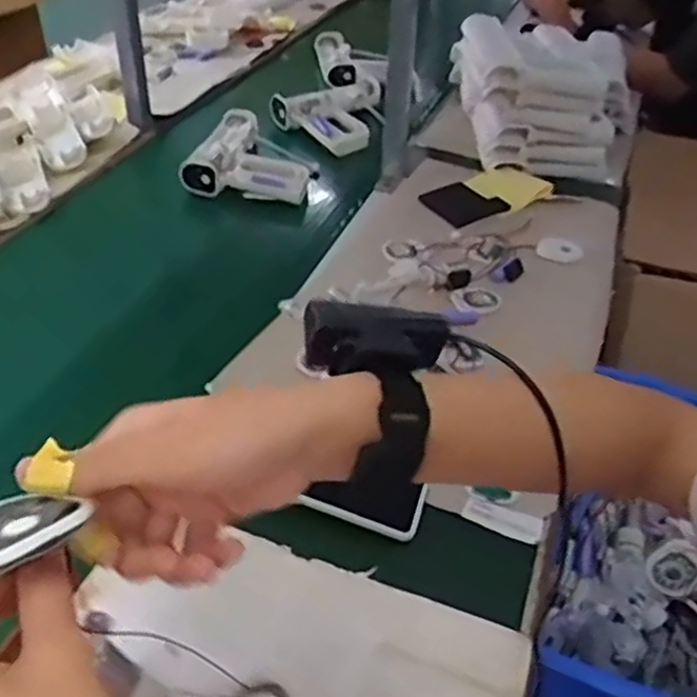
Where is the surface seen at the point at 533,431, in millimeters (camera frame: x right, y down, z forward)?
(94, 42, 377)

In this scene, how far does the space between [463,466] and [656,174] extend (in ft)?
3.694

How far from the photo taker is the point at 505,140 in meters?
1.095

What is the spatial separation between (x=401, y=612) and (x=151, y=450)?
0.342 metres

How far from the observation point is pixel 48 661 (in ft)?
0.838

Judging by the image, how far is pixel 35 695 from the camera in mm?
246

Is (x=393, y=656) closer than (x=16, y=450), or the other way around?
(x=393, y=656)

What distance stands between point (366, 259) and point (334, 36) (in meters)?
0.724

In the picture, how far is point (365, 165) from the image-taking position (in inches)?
47.60

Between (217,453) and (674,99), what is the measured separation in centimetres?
145.1

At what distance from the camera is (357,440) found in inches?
13.30

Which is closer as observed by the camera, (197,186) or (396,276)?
(396,276)

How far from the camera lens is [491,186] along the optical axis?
1066 mm

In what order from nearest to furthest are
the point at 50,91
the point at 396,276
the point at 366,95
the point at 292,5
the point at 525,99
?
the point at 396,276 < the point at 525,99 < the point at 50,91 < the point at 366,95 < the point at 292,5

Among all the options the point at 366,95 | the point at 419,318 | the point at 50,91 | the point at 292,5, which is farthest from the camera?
the point at 292,5

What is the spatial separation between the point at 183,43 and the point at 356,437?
1.486 m

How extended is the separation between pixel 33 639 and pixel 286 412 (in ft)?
0.423

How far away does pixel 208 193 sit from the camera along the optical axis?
1.105 m

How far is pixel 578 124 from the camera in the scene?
104.7cm

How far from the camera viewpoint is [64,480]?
0.284 metres

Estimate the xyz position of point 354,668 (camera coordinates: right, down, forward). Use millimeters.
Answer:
(4, 235, 548)

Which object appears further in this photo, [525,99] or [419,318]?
[525,99]

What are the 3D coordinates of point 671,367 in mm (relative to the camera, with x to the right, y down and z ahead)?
(387, 23, 893)
